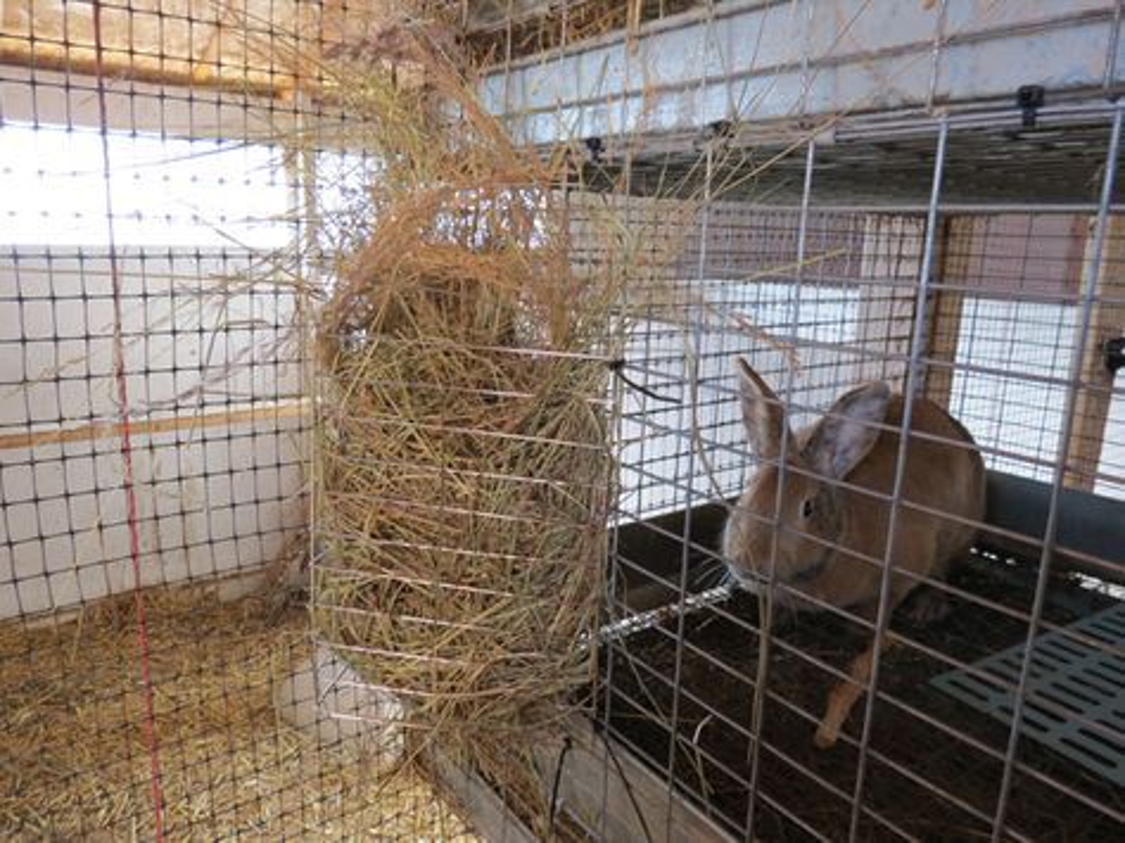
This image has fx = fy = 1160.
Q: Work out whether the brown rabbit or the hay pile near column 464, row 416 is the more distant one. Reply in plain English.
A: I'd go with the brown rabbit.
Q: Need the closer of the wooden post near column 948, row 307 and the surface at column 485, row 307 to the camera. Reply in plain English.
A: Pretty sure it's the surface at column 485, row 307.
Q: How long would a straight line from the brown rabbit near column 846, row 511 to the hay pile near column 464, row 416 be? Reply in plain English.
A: It comes to 49 centimeters.
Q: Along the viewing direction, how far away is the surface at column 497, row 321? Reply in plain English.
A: 71 centimeters, roughly.
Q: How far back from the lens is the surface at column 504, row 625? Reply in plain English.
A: Depth: 72 centimeters.
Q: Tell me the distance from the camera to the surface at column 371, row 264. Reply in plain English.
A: It's roughly 69 centimeters from the lens.
